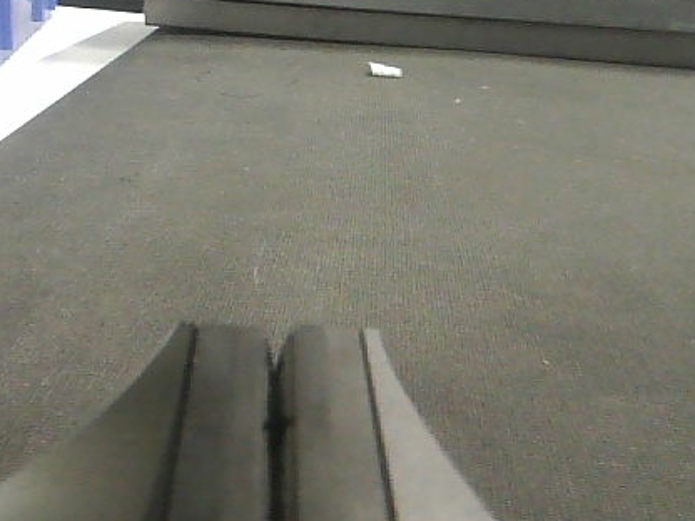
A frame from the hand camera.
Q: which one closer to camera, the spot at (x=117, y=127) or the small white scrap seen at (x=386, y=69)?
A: Closer: the spot at (x=117, y=127)
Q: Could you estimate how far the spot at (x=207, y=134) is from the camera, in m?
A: Depth: 0.658 metres.
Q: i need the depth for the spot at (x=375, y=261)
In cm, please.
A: About 47.1 centimetres.
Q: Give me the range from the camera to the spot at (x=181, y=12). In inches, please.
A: It's 38.7 inches away.
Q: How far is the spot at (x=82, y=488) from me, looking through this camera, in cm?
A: It's roughly 7.7 centimetres from the lens.
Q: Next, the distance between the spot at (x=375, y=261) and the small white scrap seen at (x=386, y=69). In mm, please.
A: About 444 millimetres, straight-line.
